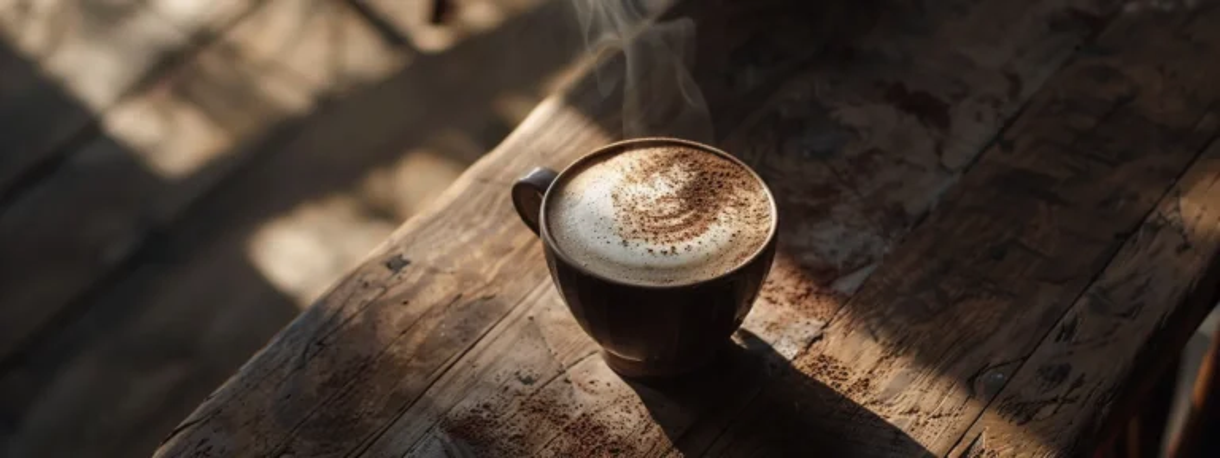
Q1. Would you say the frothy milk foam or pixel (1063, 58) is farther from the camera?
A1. Pixel (1063, 58).

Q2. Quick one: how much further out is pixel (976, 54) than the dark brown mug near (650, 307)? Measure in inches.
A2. Around 8.9 inches.

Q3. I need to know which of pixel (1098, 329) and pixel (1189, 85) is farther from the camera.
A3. Pixel (1189, 85).

